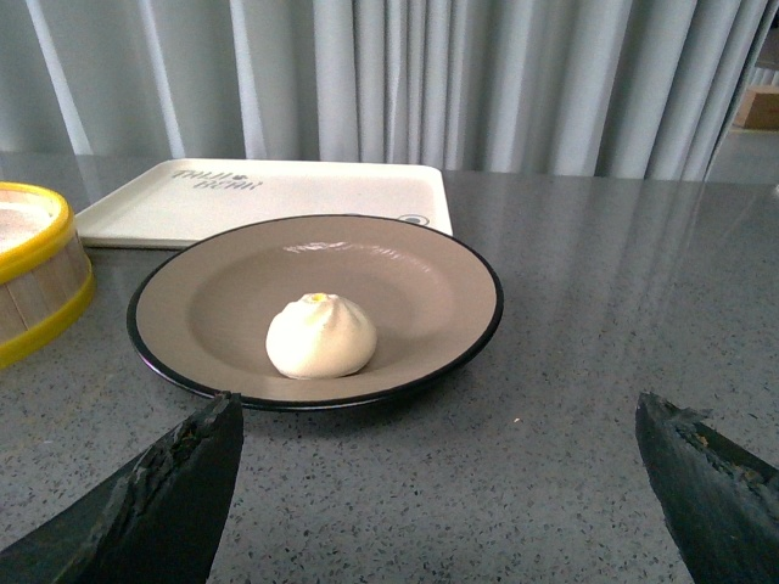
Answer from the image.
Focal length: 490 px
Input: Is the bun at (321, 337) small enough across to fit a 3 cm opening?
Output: nope
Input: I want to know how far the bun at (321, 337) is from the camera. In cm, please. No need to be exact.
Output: approximately 24 cm
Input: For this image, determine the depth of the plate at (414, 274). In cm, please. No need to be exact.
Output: approximately 36 cm
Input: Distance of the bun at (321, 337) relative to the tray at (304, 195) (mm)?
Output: approximately 406 mm
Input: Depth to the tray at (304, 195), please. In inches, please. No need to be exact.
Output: approximately 24 in
